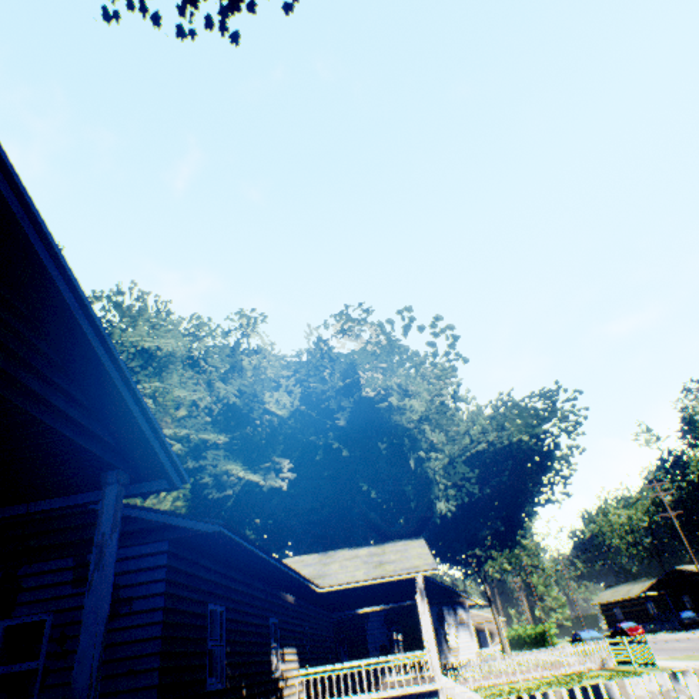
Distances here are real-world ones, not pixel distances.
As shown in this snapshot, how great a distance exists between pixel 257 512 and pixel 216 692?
27.1 meters

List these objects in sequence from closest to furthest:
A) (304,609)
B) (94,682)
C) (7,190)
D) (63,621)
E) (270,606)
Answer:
(7,190) → (94,682) → (63,621) → (270,606) → (304,609)

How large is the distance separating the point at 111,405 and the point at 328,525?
25.1 metres

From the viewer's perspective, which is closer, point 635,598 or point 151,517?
point 151,517

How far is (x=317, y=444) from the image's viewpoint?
26.6 metres

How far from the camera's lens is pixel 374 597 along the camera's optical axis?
70.2ft

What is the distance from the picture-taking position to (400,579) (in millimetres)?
17661

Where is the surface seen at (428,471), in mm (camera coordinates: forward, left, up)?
(23280, -4082, -6386)

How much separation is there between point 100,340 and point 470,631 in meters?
36.2

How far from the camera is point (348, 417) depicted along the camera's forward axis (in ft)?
81.4

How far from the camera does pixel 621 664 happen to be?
22525mm

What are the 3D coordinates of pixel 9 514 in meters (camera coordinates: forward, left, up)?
(6.16, 4.66, -2.28)

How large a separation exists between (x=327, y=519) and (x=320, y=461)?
470cm

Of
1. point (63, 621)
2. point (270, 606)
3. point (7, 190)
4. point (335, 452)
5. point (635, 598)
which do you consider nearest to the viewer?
point (7, 190)

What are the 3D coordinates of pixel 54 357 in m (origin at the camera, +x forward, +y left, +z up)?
(4.96, 3.20, -0.11)

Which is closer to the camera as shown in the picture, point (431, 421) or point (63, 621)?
point (63, 621)

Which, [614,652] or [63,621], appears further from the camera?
[614,652]

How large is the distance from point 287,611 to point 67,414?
46.6 feet

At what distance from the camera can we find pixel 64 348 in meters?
4.95

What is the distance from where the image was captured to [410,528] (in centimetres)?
2655

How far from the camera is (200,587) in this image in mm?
9579

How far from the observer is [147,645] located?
7.65m

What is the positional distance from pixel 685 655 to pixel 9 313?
101ft
